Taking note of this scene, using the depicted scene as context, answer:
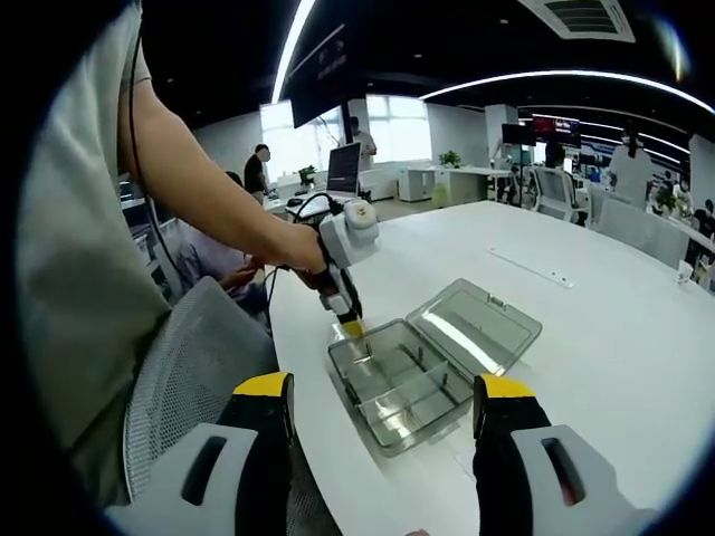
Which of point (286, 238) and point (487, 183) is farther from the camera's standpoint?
point (487, 183)

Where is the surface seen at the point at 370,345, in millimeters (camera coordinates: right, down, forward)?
(-8, 105, 330)

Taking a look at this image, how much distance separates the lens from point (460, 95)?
407.2 centimetres

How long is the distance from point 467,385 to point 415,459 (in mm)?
101

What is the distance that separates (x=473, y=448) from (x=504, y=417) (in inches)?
7.59

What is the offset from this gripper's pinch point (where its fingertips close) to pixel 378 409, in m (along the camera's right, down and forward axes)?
(-0.009, 0.102, 0.112)

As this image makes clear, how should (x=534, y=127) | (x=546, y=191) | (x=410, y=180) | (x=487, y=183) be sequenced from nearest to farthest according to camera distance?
(x=546, y=191) < (x=534, y=127) < (x=487, y=183) < (x=410, y=180)

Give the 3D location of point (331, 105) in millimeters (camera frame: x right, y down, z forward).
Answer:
(-176, -662, 749)

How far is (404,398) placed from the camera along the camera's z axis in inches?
10.03

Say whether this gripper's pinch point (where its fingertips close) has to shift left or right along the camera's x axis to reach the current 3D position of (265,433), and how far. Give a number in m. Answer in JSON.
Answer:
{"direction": "left", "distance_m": 0.048}

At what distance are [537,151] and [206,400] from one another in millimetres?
5673

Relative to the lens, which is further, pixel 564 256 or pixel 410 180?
pixel 410 180

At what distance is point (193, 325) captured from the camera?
9.37 inches

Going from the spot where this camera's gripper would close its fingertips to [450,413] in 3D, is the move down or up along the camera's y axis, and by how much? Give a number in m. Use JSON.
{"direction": "down", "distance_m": 0.084}

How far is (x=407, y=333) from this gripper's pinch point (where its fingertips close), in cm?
20.8

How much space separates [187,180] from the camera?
0.581 ft

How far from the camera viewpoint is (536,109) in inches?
144.65

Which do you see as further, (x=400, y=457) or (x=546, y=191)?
(x=546, y=191)

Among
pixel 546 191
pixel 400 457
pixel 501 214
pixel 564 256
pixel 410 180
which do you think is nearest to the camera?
pixel 400 457

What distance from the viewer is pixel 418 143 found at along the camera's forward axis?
15.273 feet

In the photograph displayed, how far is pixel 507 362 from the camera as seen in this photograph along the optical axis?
0.23 metres

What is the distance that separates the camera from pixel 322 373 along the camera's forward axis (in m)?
0.32

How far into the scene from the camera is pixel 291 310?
474 mm

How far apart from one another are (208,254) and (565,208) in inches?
100.10

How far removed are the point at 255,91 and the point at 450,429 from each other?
4473 mm

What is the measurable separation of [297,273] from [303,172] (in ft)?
8.78

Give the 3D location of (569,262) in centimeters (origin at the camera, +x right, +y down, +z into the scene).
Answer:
(54.5, -2.8, 50.0)
